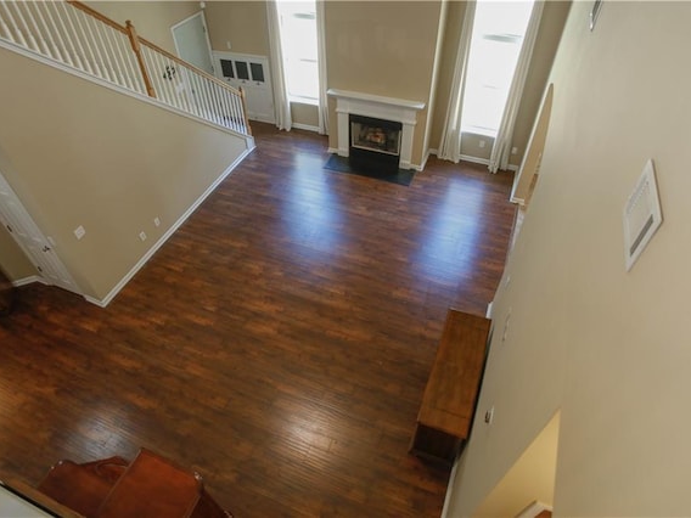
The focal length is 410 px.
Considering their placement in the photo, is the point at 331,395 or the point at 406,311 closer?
the point at 331,395

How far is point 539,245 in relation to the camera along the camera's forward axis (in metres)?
2.76

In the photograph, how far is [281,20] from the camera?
7.36m

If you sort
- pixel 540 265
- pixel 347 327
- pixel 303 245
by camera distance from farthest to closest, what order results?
pixel 303 245 > pixel 347 327 > pixel 540 265

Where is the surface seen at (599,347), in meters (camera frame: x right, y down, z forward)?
(0.69, 0.24, 1.14)

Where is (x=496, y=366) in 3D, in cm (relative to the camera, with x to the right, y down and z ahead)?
(113, 80, 309)

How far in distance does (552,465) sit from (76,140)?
5193 mm

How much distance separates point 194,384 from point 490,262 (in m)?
4.20

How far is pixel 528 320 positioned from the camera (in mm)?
2332

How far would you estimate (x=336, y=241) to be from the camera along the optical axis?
20.2 feet

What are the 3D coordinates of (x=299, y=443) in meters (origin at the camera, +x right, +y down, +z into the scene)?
(-0.46, 1.85, 4.07)

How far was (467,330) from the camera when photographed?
3986mm

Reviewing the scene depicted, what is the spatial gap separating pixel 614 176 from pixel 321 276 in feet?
14.6

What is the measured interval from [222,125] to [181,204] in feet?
5.24

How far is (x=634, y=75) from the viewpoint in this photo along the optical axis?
1532 millimetres

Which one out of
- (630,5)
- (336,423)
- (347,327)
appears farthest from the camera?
(347,327)

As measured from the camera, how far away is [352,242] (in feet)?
20.1

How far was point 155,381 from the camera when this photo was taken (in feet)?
14.8

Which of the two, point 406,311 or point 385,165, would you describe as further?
point 385,165

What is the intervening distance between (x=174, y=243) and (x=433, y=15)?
502 cm

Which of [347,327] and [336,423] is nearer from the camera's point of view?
[336,423]

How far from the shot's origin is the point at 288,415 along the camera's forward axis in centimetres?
426

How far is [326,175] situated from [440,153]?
222 centimetres
